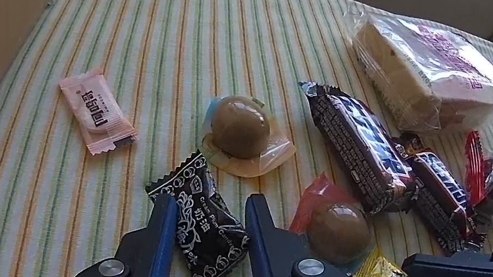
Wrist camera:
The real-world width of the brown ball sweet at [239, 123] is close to 2.6 cm.
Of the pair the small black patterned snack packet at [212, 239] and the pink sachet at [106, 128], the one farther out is the pink sachet.
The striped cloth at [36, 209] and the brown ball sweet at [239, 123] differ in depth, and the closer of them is the striped cloth.
